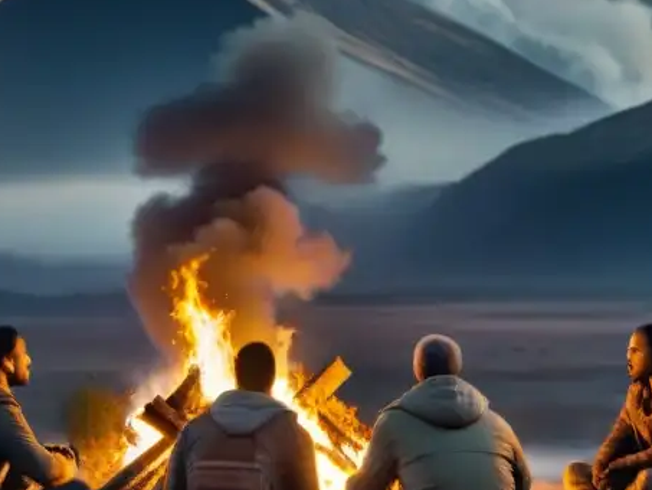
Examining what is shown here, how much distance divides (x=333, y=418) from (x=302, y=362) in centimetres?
77

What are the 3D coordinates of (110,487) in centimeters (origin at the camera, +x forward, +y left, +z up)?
(1137, 149, -167)

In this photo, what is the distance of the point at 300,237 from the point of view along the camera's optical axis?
56.7ft

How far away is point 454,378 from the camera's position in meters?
7.86

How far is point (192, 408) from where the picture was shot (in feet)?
37.6

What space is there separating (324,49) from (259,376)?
22.2m

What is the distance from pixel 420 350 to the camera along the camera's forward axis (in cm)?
793

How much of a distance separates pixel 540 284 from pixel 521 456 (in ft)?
238

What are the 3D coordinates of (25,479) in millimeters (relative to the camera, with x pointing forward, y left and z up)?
(9007, 1643, -1278)

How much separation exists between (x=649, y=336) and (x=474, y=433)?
2053mm

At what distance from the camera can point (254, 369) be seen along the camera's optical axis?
7871 millimetres

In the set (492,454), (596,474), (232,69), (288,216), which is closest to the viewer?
(492,454)

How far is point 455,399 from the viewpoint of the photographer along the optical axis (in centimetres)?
768

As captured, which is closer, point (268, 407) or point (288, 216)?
point (268, 407)

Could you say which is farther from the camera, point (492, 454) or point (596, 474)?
point (596, 474)

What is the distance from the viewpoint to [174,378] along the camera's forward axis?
1212 centimetres

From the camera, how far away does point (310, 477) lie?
780 centimetres

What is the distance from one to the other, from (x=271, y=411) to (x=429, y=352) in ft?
2.67

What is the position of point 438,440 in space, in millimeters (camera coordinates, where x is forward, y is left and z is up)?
(7634, -520, -903)

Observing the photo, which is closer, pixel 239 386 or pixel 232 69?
pixel 239 386

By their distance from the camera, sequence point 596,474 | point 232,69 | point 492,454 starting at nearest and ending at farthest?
1. point 492,454
2. point 596,474
3. point 232,69

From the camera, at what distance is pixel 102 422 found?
45.7 ft

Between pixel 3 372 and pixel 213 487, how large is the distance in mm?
1662
